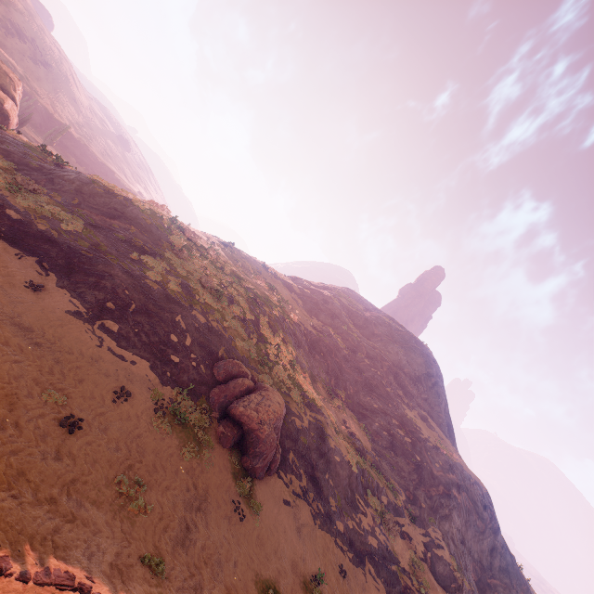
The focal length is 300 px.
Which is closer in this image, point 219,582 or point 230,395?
point 219,582

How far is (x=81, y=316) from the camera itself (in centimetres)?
1205

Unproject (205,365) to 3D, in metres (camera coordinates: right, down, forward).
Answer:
(-4.67, 3.48, 15.17)

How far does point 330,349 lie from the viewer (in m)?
33.8

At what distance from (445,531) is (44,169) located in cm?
3839

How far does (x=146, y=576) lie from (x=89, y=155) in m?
78.5

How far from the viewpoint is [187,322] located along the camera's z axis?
15906 mm

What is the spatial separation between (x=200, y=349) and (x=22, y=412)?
8.34m

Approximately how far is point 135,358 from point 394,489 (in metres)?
21.8

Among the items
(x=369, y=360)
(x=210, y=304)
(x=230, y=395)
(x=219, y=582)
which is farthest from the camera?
(x=369, y=360)

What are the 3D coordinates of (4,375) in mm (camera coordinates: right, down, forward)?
(-7614, 2039, 7723)

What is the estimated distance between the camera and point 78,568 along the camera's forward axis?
208 inches

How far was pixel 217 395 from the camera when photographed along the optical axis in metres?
14.3

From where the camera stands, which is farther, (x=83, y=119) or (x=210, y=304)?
(x=83, y=119)

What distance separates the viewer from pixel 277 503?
1329 centimetres

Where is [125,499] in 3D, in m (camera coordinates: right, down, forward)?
(-4.48, 5.31, 7.77)

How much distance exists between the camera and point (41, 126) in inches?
2168

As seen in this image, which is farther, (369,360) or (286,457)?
(369,360)

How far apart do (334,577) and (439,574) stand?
1228cm

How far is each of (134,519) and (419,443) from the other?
29.4 metres

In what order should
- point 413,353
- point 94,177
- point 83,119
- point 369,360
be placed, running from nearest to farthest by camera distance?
point 94,177 < point 369,360 < point 413,353 < point 83,119

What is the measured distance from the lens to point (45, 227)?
45.6 ft

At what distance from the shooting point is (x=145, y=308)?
1441 cm
